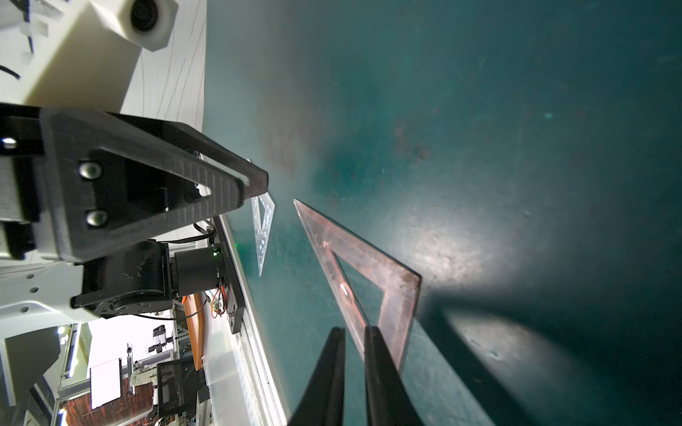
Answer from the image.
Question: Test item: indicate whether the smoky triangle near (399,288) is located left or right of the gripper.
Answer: From what I can see, right.

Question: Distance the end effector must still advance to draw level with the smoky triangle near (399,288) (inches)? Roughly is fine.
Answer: Still 1 in.

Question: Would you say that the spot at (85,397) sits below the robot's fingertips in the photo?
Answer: Yes.

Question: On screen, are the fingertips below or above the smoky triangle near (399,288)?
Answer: In the photo, the fingertips are below the smoky triangle near (399,288).

